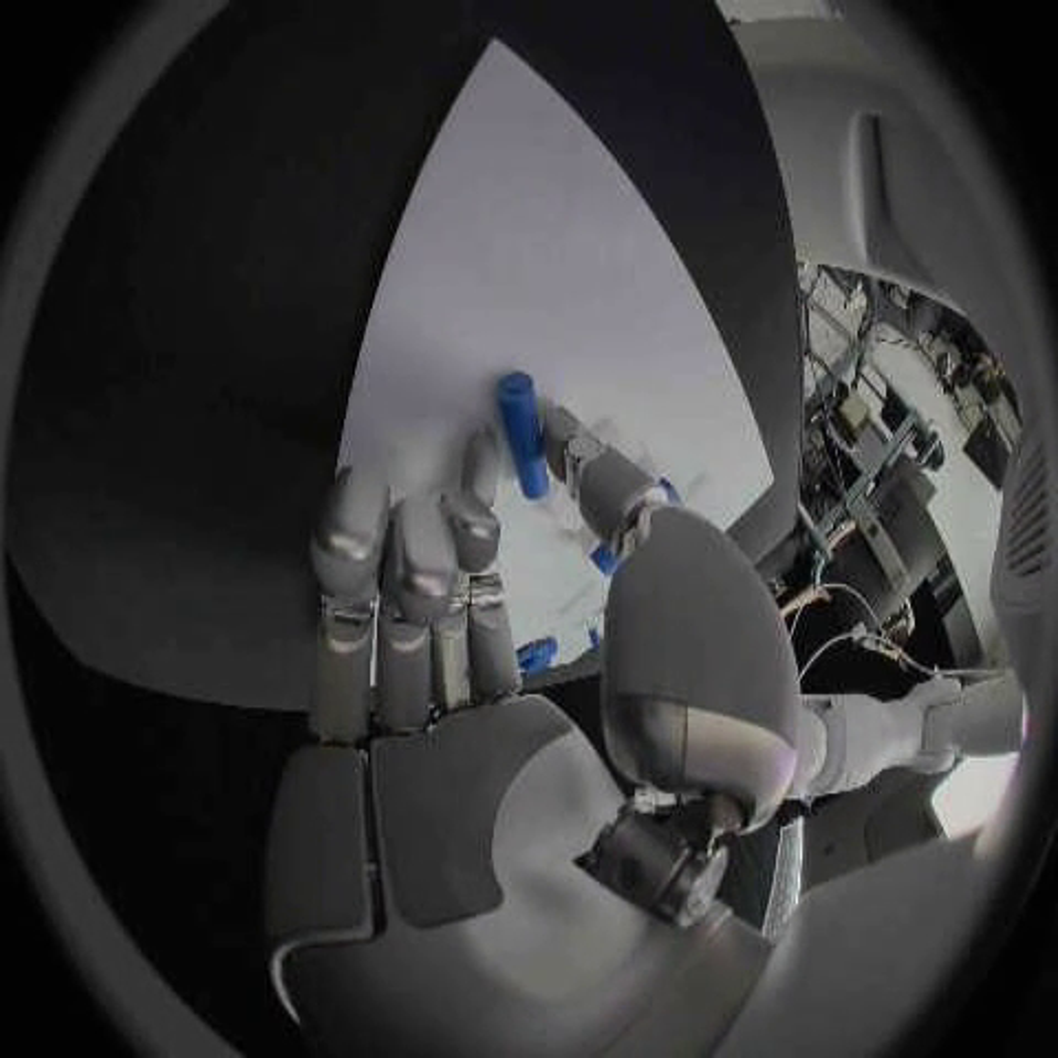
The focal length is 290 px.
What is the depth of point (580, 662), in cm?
52.6
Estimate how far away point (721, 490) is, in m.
0.232
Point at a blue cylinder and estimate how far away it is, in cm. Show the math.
Pixel: (521, 430)
Endpoints: (511, 373), (535, 498)
Apparent size = sqrt((535 - 511)^2 + (498 - 373)^2) = 127 px
Physical size: about 5.1 cm
Distance = focal length * physical size / apparent size = 290 * 5.1 / 127 = 11.6 cm
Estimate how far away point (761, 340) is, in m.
0.132
